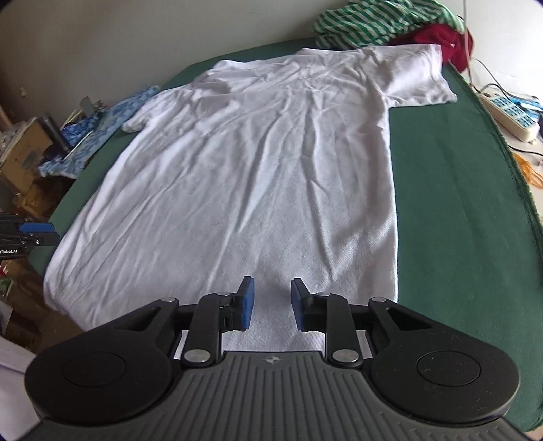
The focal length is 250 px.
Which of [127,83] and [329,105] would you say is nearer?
[329,105]

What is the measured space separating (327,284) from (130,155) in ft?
1.312

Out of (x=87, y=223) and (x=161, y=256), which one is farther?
(x=87, y=223)

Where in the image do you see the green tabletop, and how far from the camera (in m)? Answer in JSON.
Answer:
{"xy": [451, 204], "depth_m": 0.176}

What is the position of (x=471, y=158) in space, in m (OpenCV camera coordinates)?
(0.206, -0.065, 0.194)

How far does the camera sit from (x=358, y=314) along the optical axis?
0.084 meters

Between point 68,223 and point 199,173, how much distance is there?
0.958ft

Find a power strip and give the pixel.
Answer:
(509, 114)

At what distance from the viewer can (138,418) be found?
3.3cm

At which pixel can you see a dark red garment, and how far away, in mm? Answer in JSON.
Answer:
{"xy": [442, 40], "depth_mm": 306}

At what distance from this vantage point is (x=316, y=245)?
191mm

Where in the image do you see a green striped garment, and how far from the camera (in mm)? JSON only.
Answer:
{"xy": [379, 20], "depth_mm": 356}

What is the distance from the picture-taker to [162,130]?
409mm

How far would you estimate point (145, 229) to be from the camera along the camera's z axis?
0.833 ft

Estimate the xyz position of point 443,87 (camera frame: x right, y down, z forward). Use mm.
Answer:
(250, -196, 266)

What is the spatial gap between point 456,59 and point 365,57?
0.878 ft

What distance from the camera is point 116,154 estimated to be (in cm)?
43.9

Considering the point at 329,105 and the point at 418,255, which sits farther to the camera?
the point at 329,105

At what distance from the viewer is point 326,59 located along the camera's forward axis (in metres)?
0.385

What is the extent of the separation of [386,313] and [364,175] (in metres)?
0.163

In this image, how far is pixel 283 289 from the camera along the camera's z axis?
0.176m
